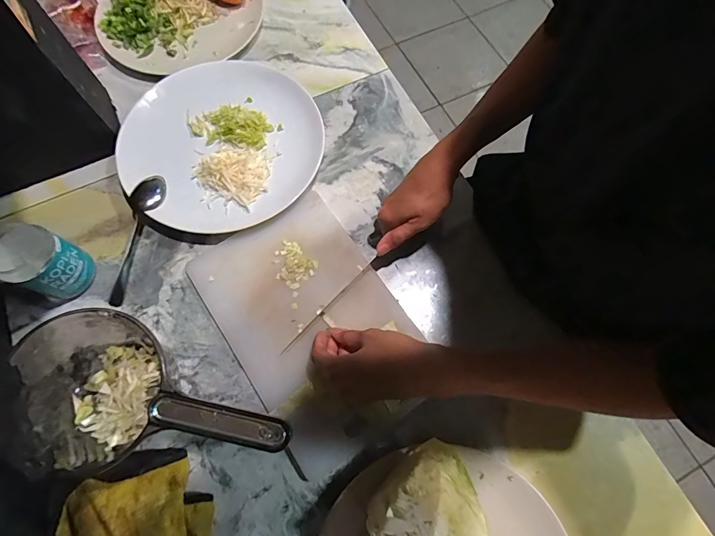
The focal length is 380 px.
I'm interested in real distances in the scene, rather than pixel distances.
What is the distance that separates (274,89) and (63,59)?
0.25 m

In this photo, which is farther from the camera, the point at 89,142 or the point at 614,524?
the point at 89,142

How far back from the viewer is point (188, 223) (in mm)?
474

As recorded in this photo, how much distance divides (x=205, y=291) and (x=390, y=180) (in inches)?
11.09

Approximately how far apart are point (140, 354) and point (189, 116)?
322 millimetres

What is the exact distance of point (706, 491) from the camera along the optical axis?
4.046ft

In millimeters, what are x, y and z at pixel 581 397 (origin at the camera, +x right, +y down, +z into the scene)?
(205, 119, 349)

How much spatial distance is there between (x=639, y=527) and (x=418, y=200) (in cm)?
41.1

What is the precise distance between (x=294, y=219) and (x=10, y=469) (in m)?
0.40

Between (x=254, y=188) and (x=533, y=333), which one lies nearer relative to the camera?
(x=533, y=333)

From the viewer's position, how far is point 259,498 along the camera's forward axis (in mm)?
397

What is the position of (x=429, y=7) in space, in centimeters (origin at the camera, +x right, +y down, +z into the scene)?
(33.1, -119.0, 173.9)

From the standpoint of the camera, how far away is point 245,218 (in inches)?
18.90

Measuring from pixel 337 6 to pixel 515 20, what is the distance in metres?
1.44

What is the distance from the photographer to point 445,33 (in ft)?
5.62

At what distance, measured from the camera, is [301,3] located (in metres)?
0.62

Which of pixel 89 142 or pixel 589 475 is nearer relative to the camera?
pixel 589 475

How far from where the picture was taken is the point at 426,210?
0.42m

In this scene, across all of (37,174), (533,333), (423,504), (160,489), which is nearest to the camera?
(423,504)

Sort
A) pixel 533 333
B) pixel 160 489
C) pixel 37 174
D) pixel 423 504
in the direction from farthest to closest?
pixel 37 174 → pixel 533 333 → pixel 160 489 → pixel 423 504

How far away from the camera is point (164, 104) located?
20.26 inches

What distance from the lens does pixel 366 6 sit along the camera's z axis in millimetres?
1694

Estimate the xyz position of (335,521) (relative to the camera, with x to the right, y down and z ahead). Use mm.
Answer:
(-21, 248, 372)
